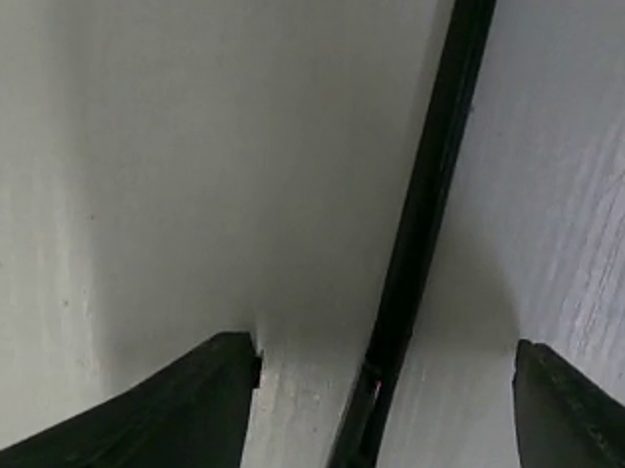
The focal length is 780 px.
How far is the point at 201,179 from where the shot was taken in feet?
0.465

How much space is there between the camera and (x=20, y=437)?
0.160 m

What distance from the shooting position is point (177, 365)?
126mm

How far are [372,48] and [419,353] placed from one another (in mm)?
60

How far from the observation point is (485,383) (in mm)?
156

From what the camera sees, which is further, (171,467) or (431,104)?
(431,104)

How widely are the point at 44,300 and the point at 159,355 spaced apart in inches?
0.91

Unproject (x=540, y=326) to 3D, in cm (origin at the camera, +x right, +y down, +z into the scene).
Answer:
(4.6, 1.8, 15.1)

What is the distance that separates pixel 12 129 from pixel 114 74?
2.0 centimetres

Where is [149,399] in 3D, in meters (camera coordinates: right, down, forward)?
(-0.022, 0.023, 0.108)

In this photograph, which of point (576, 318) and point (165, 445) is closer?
point (165, 445)

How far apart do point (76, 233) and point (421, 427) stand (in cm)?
7.7

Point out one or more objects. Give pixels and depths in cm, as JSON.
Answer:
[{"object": "thin black pencil", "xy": [439, 163], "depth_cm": 13.9}]

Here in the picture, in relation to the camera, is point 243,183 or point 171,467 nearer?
point 171,467

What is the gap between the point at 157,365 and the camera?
155 millimetres

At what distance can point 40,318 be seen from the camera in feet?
0.497

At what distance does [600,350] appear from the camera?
0.153m

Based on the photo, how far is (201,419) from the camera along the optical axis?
120 mm
